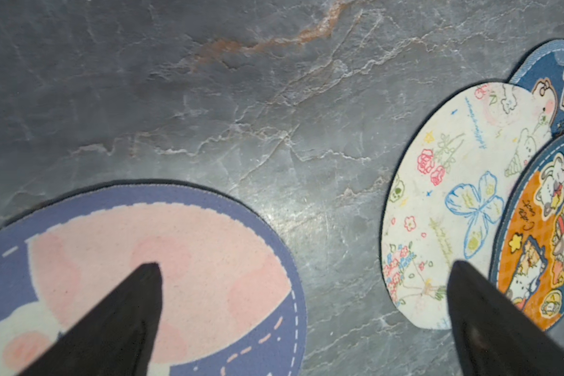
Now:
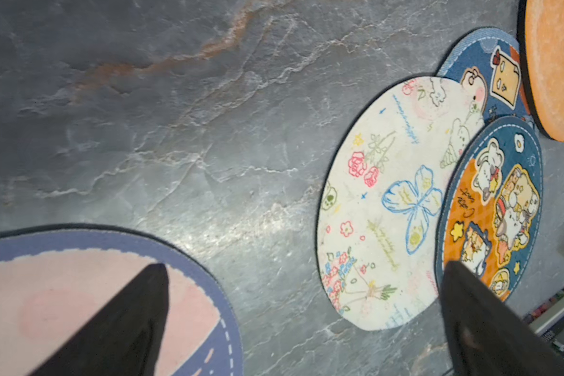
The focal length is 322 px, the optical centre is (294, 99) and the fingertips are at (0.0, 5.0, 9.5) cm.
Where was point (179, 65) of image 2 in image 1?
[279, 48]
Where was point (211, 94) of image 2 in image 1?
[303, 77]
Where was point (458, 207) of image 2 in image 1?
[518, 219]
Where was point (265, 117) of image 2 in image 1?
[346, 105]
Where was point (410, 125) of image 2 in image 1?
[479, 130]
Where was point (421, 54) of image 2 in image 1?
[495, 59]
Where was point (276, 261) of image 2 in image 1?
[344, 244]
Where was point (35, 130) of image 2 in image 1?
[159, 92]
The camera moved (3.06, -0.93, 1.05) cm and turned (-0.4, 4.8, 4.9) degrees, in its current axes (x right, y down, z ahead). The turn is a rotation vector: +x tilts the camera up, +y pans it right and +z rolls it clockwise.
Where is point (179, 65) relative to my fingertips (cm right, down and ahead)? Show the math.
In image 1: (279, 48)
Lens distortion: small
Without the rotation = (279, 48) rotated by (0.4, -4.8, -4.9) degrees = (247, 48)
Disparity in x = 247 − 179 = 68 px
Pixels from centre = 247 − 294 = -47 px
Depth = (focal length × move right − pixels from centre × move ahead) / disparity = (322 × 3.06 − (-47) × 1.05) / 68 = (985.32 − (-49.35)) / 68 = 1034.67 / 68 = 15.2 cm
Right of the camera = (x − centre x) × depth / focal length = (179 − 294) × 15.2 / 322 = -5.4 cm
Down from the camera = (y − centre y) × depth / focal length = (65 − 99) × 15.2 / 322 = -1.6 cm
Offset = (right, down, depth) − fingertips = (-5.4, -1.6, 15.2) − (0.0, 5.0, 9.5) = (-5.4, -6.6, 5.7) cm
If I closed now, would that point be between the fingertips? no
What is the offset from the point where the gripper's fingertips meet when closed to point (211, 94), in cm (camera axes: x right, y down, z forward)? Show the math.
In image 1: (303, 77)
Lens distortion: small
Without the rotation = (303, 77) rotated by (0.4, -4.8, -4.9) degrees = (274, 75)
Disparity in x = 274 − 211 = 63 px
Pixels from centre = 274 − 294 = -20 px
Depth = (focal length × move right − pixels from centre × move ahead) / disparity = (322 × 3.06 − (-20) × 1.05) / 63 = (985.32 − (-21)) / 63 = 1006.32 / 63 = 16.0 cm
Right of the camera = (x − centre x) × depth / focal length = (211 − 294) × 16.0 / 322 = -4.1 cm
Down from the camera = (y − centre y) × depth / focal length = (94 − 99) × 16.0 / 322 = -0.2 cm
Offset = (right, down, depth) − fingertips = (-4.1, -0.2, 16.0) − (0.0, 5.0, 9.5) = (-4.1, -5.2, 6.5) cm
If I closed now, would that point be between the fingertips? no
